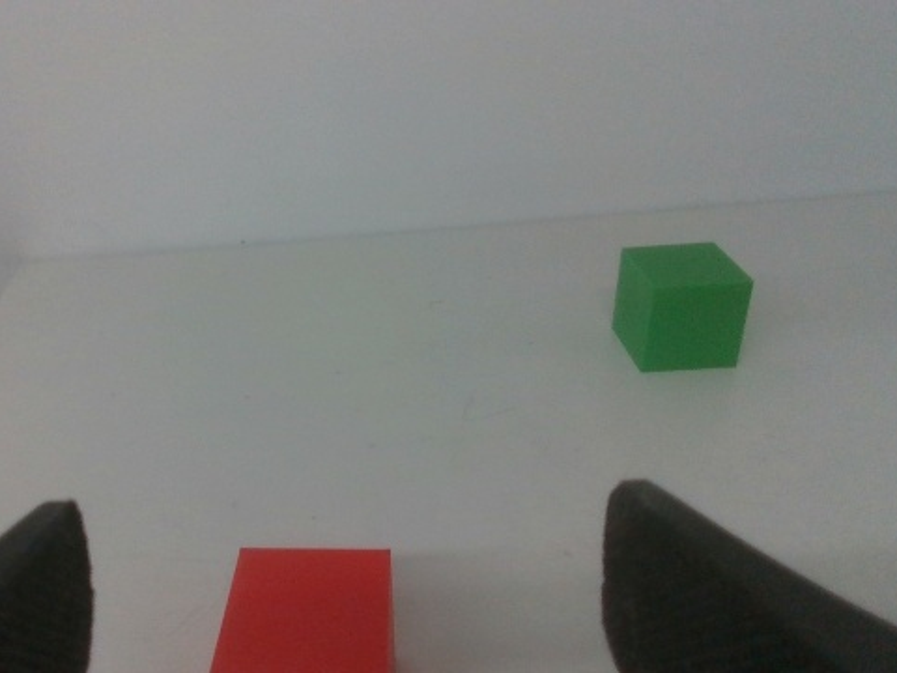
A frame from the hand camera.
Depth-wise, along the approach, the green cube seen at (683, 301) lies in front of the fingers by 30.7 cm.
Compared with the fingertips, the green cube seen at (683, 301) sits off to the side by 17.8 cm to the right.
